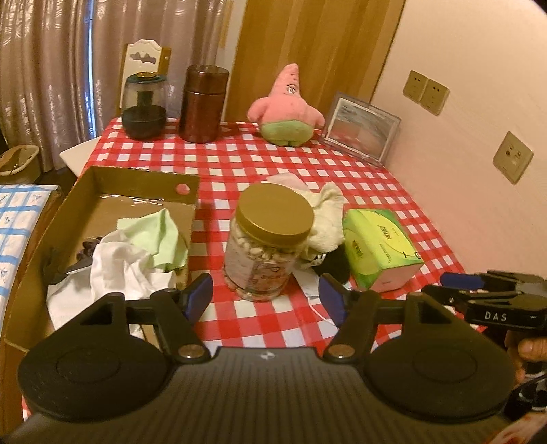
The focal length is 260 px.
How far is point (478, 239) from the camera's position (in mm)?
448

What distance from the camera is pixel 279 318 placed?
13.01 inches

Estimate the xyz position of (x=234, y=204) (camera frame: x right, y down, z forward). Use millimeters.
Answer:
(-63, -23, 489)

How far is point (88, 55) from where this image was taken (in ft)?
3.33

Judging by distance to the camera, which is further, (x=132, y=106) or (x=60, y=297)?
(x=132, y=106)

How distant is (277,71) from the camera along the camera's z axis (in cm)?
67.9

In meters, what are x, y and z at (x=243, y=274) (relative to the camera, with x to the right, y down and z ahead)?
(-0.030, 0.073, 0.312)

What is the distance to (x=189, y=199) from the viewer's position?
44.6 cm

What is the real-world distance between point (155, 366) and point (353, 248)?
392 mm

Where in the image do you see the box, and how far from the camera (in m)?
(103, 178), 0.389 m

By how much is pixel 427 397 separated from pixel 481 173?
63.5cm

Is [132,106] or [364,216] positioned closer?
[364,216]

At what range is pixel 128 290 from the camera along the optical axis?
26.7 centimetres

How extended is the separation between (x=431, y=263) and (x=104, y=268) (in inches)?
23.44

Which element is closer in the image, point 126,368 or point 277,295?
point 126,368

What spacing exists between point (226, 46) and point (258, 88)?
0.30 m

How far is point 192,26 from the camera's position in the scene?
109.9 centimetres

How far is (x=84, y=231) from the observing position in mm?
341
